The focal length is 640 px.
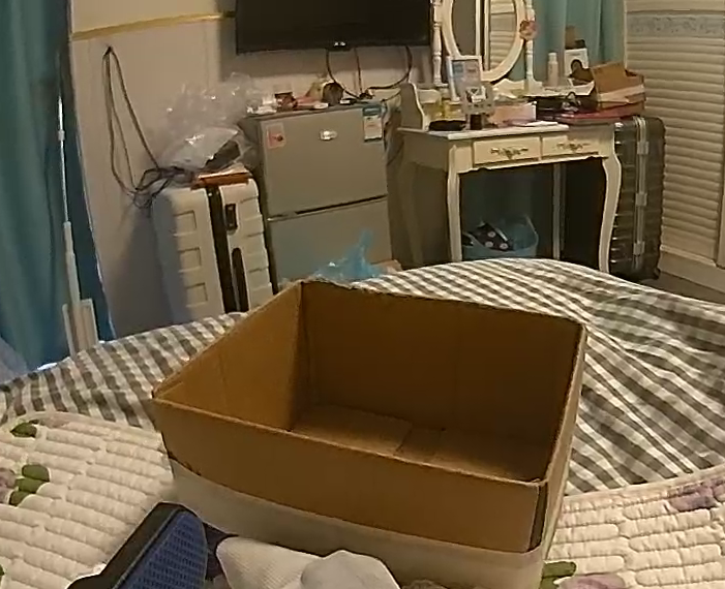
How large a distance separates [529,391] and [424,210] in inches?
71.21

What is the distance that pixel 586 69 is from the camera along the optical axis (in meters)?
2.35

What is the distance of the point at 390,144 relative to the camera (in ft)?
7.48

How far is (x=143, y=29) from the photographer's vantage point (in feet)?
6.25

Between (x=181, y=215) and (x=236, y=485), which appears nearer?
(x=236, y=485)

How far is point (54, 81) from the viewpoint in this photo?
6.180 feet

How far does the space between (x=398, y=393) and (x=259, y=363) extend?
113 millimetres

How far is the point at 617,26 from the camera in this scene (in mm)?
2545

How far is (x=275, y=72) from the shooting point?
6.918ft

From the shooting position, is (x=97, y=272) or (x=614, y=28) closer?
(x=97, y=272)

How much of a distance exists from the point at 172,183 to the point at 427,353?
1.55 meters

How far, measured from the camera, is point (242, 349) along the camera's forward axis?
0.42 meters

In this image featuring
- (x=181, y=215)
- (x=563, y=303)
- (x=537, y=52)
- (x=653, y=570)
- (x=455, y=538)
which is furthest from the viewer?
(x=537, y=52)

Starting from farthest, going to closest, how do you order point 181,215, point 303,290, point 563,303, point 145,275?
point 145,275 → point 181,215 → point 563,303 → point 303,290

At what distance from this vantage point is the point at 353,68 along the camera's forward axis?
7.241 feet

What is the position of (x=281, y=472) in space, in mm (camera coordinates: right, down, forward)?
(-43, 90, 316)

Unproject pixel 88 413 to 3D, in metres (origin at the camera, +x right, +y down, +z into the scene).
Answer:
(-0.235, 0.096, 0.498)

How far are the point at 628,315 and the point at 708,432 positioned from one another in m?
0.17

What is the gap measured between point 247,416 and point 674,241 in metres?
2.59

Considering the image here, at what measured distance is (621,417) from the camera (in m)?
0.47

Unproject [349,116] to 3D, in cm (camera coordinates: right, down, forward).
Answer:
(-5.2, -54.6, 191.4)

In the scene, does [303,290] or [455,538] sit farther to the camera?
[303,290]

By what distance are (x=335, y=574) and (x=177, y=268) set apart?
1644 mm
